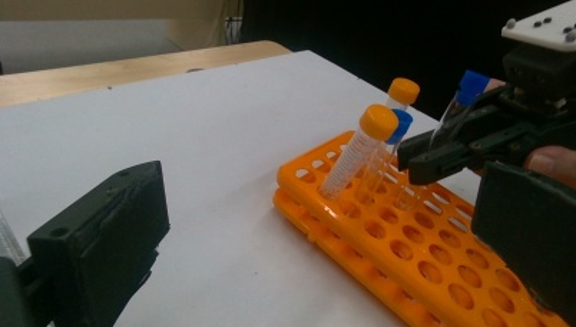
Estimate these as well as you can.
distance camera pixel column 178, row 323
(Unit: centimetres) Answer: roughly 18.9 cm
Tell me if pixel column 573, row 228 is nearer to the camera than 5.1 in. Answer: yes
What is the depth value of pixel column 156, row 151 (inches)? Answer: roughly 11.8 in
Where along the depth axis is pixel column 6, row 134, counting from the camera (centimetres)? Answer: roughly 26.9 cm
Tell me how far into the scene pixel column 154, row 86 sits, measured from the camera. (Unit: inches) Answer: roughly 15.3 in
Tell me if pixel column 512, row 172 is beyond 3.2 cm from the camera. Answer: yes
